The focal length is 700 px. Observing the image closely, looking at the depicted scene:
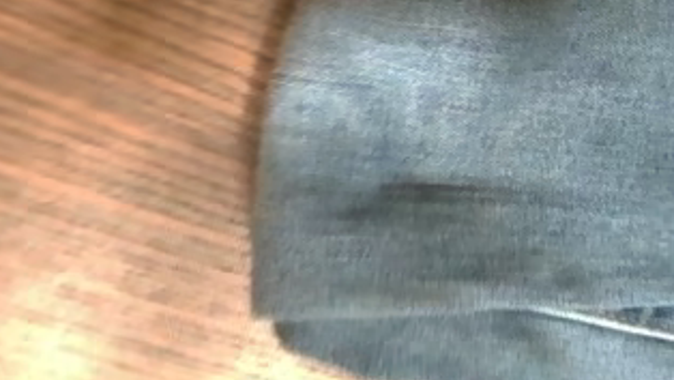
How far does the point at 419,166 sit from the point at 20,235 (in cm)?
9.1

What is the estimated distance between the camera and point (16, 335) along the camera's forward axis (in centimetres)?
16.2

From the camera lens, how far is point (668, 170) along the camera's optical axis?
16.7 cm

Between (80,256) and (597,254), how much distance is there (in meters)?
0.120

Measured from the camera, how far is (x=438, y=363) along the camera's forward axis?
0.163m

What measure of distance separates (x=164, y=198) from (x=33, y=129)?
0.104ft

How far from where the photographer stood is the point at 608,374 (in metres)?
0.174

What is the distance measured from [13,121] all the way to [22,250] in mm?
30

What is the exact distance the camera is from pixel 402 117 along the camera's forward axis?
0.503 feet

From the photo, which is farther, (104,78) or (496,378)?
(496,378)

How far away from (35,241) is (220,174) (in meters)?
0.045

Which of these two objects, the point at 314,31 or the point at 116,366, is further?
the point at 116,366

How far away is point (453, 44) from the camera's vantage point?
0.485ft

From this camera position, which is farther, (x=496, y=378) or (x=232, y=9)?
(x=496, y=378)

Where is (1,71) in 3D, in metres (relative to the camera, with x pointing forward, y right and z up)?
(0.142, -0.071, 0.025)

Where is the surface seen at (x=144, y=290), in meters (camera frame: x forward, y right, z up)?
(0.163, -0.046, -0.024)

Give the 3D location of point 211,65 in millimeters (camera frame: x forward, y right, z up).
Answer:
(148, -27, 27)

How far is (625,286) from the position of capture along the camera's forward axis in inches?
6.63

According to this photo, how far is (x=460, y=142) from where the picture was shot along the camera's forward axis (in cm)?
15.8

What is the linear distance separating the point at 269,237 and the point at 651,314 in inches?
3.75

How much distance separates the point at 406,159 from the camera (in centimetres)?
15.7
